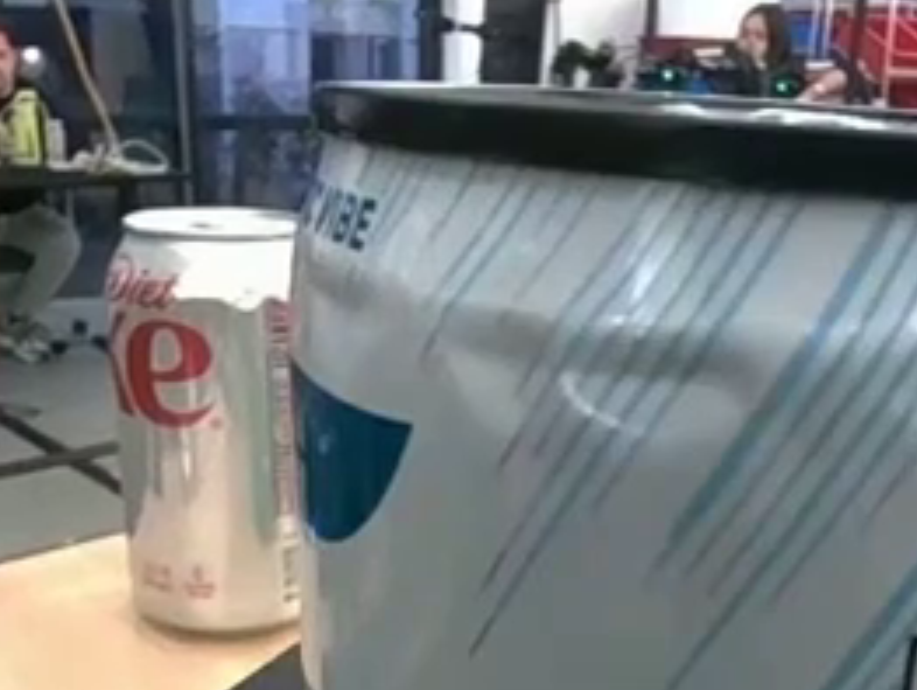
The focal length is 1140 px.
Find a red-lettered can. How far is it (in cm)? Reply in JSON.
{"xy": [201, 267], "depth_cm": 30.7}
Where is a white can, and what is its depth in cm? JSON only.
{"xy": [799, 390], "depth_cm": 4.5}
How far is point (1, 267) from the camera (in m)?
3.744
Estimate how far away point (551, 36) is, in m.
3.935
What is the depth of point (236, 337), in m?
0.312
